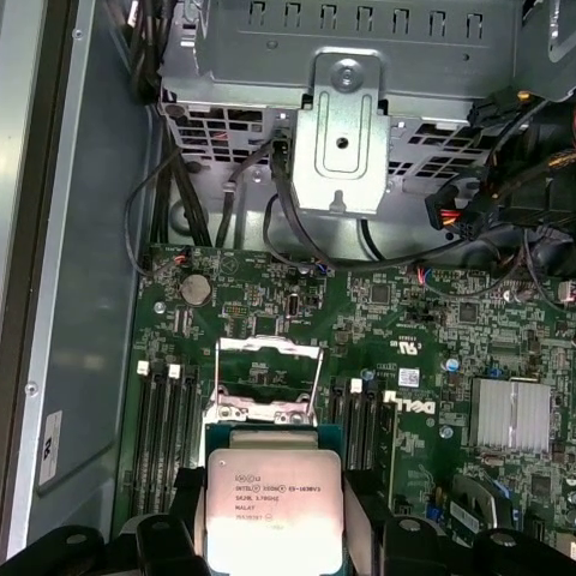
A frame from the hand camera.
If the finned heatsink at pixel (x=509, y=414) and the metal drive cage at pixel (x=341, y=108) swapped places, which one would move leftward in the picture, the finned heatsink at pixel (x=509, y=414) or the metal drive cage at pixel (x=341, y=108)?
The finned heatsink

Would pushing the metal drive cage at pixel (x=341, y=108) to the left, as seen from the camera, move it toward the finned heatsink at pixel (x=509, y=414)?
No

